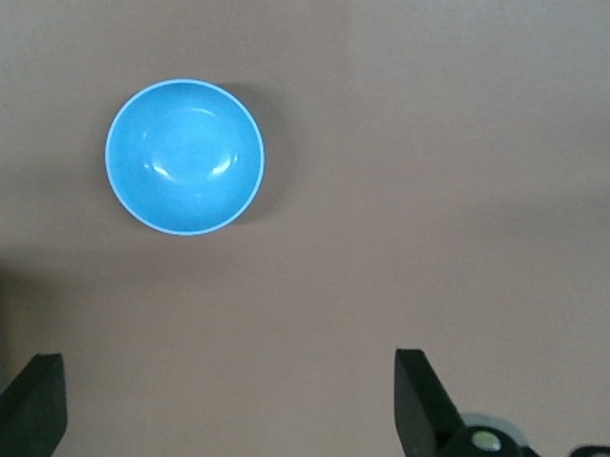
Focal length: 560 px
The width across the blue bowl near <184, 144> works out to 136 mm.
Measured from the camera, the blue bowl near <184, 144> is 514 mm away.
